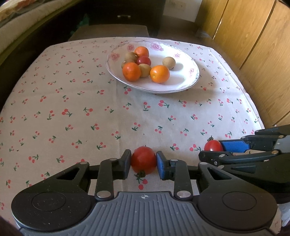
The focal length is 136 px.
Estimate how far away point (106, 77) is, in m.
0.25
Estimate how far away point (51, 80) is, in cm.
22.6
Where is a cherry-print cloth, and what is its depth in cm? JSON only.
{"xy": [72, 109], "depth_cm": 19.7}
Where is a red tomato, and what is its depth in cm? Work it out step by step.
Pixel: (143, 162)
Opposite edges: (142, 171), (145, 146)
Span in the image = sqrt((145 - 142)**2 + (171 - 146)**2) = 25 px
Actual span ~ 2.8 cm
Distance = focal length * actual span / span in the image = 136 * 2.8 / 25 = 15.2 cm
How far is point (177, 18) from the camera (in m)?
1.05
